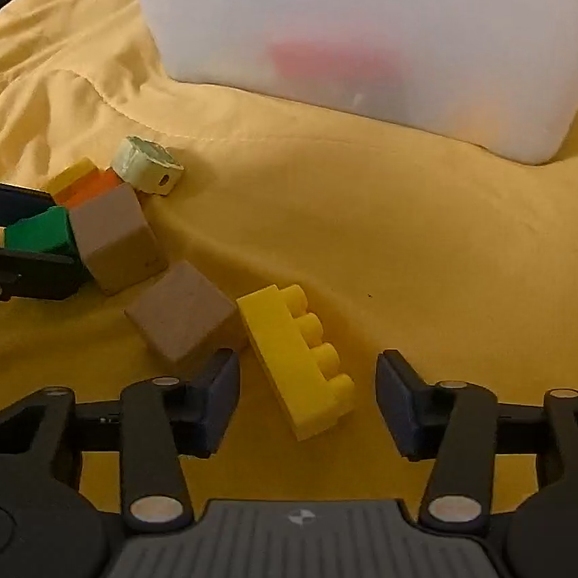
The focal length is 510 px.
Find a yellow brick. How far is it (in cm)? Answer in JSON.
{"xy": [299, 360], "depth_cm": 15.6}
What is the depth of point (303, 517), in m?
0.056
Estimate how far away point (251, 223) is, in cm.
21.8
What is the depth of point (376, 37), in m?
0.213
